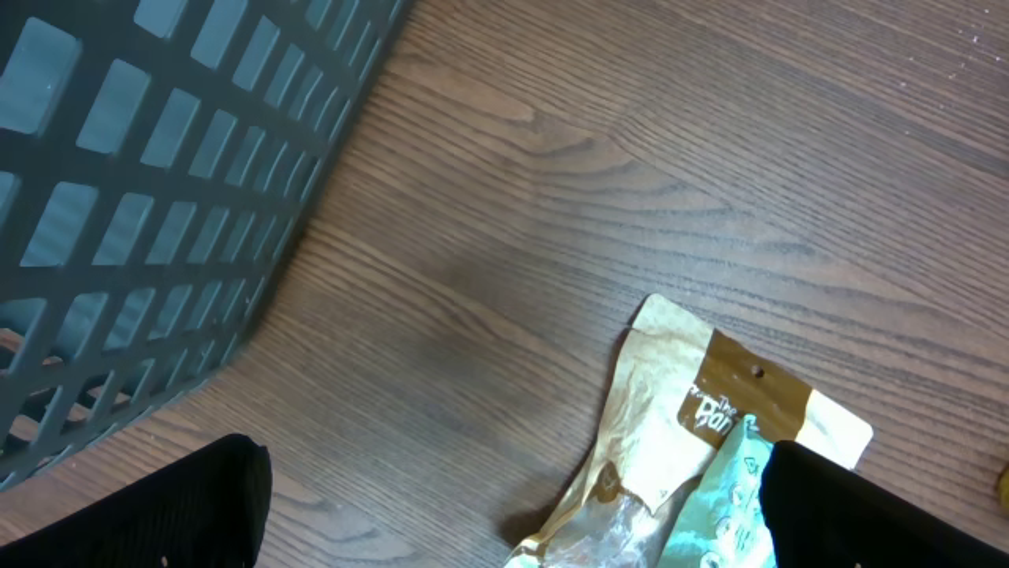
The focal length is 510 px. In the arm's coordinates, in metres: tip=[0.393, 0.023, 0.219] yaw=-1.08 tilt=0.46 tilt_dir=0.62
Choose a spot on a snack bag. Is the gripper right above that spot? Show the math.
Snack bag: at (691, 381)
Going straight down, the gripper lands at: (529, 340)
Gap right in the image ≈ 0.093 m
Gap up in the image ≈ -0.019 m
Image right, in the arm's axes = (cos(yaw), sin(yaw)) = (cos(-1.08), sin(-1.08)) = (0.471, -0.882)
Image up, in the arm's axes = (-sin(yaw), cos(yaw)) = (0.882, 0.471)
Move = gap right * image right + gap up * image up = 0.093 * (0.471, -0.882) + (-0.019) * (0.882, 0.471) = (0.027, -0.091) m
New position = tip + move = (0.393, 0.023) + (0.027, -0.091) = (0.420, -0.068) m
Distance to move = sqrt(0.027^2 + (-0.091)^2) = 0.095 m
Lined up (within 0.02 m)? 0.095 >= 0.02, so no
